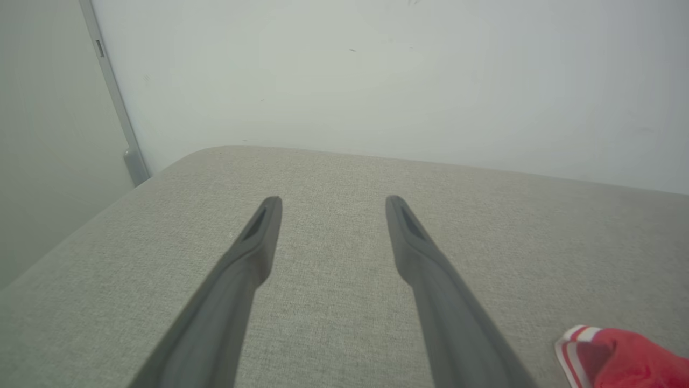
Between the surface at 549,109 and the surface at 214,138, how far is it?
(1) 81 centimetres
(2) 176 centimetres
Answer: (1)
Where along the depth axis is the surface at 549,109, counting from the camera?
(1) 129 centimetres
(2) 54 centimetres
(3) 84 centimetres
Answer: (2)
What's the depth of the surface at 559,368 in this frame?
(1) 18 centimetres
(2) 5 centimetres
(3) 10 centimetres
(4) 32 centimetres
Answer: (1)
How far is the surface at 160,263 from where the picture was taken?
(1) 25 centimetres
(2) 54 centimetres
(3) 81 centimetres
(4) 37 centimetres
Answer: (1)
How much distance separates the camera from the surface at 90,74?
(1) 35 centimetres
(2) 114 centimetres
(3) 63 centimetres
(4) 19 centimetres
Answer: (3)
